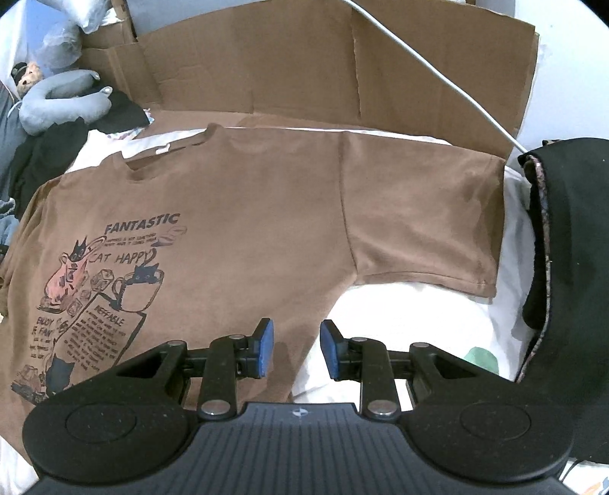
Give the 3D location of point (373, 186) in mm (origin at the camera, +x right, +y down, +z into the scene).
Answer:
(78, -74, 287)

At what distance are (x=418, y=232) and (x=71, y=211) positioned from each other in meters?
0.51

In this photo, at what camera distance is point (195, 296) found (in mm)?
236

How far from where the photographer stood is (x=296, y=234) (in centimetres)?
26.4

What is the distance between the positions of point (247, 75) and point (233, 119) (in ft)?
0.31

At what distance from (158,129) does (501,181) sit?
2.125 feet

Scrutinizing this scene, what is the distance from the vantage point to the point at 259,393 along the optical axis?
0.598 ft

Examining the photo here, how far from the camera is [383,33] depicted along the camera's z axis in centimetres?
26.6

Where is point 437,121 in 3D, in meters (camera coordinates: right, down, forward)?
(0.195, -0.192, 0.333)

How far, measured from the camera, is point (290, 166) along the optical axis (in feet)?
1.07

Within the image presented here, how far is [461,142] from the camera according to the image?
0.34 meters

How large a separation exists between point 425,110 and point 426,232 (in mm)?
213

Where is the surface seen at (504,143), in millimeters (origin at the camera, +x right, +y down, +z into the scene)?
(287, -158, 295)

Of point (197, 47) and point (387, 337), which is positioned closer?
point (387, 337)

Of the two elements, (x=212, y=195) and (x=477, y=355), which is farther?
(x=212, y=195)

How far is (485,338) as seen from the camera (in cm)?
18.4

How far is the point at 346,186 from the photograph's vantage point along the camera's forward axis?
29.2cm

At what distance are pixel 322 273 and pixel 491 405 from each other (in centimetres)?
18.9

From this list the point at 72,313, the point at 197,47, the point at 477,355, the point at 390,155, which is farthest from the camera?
the point at 197,47

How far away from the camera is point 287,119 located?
0.46 metres

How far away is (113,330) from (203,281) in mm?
104

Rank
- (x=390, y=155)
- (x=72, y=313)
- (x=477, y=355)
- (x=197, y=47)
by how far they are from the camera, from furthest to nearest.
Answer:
(x=197, y=47), (x=390, y=155), (x=72, y=313), (x=477, y=355)
